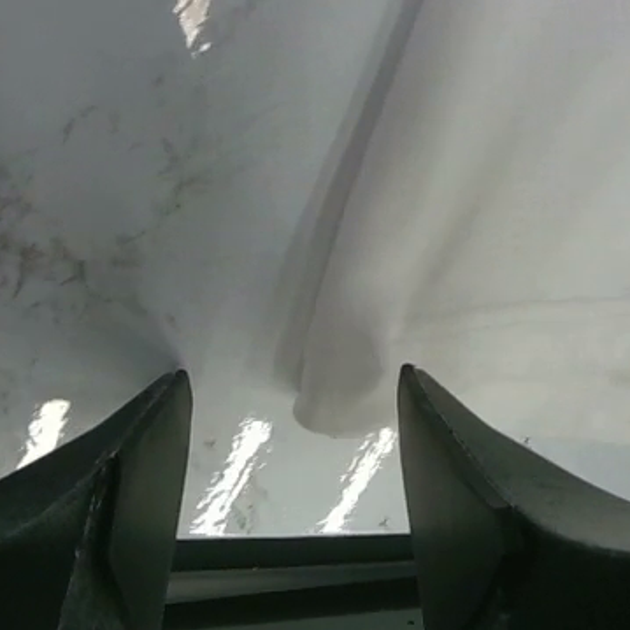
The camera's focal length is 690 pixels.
[request] Would a 9cm advance of the TCP along its approach vector fall short of the white cloth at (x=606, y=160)?
[A] No [B] Yes
[reply] A
[request] Tell me the sideways offset of the white cloth relative to the end effector.
[A] 7cm to the left [B] 7cm to the right
[reply] B
